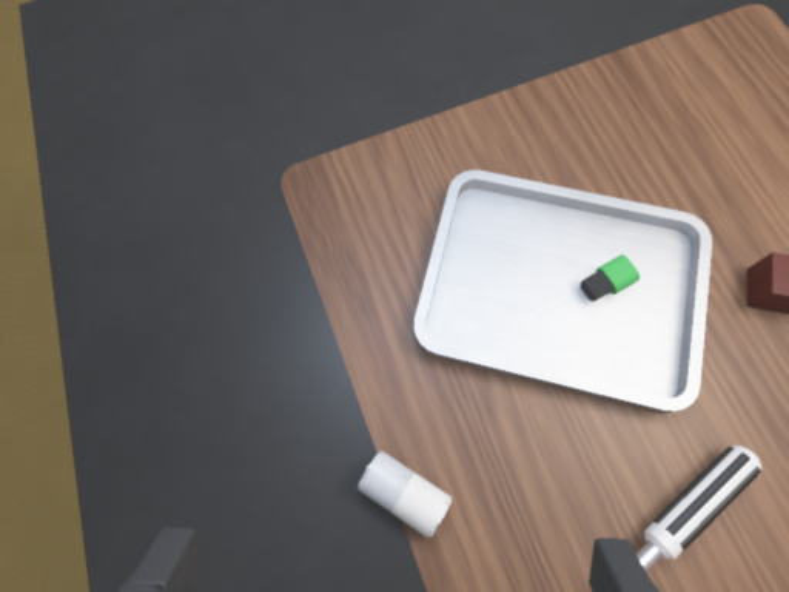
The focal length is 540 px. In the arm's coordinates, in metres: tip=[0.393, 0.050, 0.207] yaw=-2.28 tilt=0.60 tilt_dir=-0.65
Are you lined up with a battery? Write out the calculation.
Battery: at (404, 494)
Spot straight below the gripper: (406, 515)
Gap right in the image ≈ -0.001 m
Gap up in the image ≈ 0.011 m
Image right, in the arm's axes = (cos(yaw), sin(yaw)) = (cos(-2.28), sin(-2.28)) = (-0.651, -0.759)
Image up, in the arm's axes = (-sin(yaw), cos(yaw)) = (0.759, -0.651)
Move = gap right × image right + gap up × image up = -0.001 × (-0.651, -0.759) + 0.011 × (0.759, -0.651) = (0.009, -0.006) m
Target = tip + move = (0.393, 0.050) + (0.009, -0.006) = (0.402, 0.044) m
Distance to move = √(0.009² + (-0.006)²) = 0.011 m
Lined up (within 0.02 m)? 0.011 < 0.02, so yes
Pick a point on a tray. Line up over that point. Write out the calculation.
Tray: at (538, 301)
Spot straight below the gripper: (406, 515)
Gap right in the image ≈ 0.086 m
Gap up in the image ≈ 0.135 m
Image right, in the arm's axes = (cos(yaw), sin(yaw)) = (cos(-2.28), sin(-2.28)) = (-0.651, -0.759)
Image up, in the arm's axes = (-sin(yaw), cos(yaw)) = (0.759, -0.651)
Move = gap right × image right + gap up × image up = 0.086 × (-0.651, -0.759) + 0.135 × (0.759, -0.651) = (0.046, -0.153) m
Target = tip + move = (0.393, 0.050) + (0.046, -0.153) = (0.439, -0.103) m
Distance to move = √(0.046² + (-0.153)²) = 0.160 m
Lined up before moving (within 0.02 m)? 0.160 ≥ 0.02, so no
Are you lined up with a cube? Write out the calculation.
Cube: at (769, 284)
Spot straight below the gripper: (406, 515)
Gap right in the image ≈ 0.224 m
Gap up in the image ≈ 0.140 m
Image right, in the arm's axes = (cos(yaw), sin(yaw)) = (cos(-2.28), sin(-2.28)) = (-0.651, -0.759)
Image up, in the arm's axes = (-sin(yaw), cos(yaw)) = (0.759, -0.651)
Move = gap right × image right + gap up × image up = 0.224 × (-0.651, -0.759) + 0.140 × (0.759, -0.651) = (-0.040, -0.261) m
Target = tip + move = (0.393, 0.050) + (-0.040, -0.261) = (0.353, -0.211) m
Distance to move = √((-0.040)² + (-0.261)²) = 0.264 m
Lined up (within 0.02 m)? 0.264 ≥ 0.02, so no
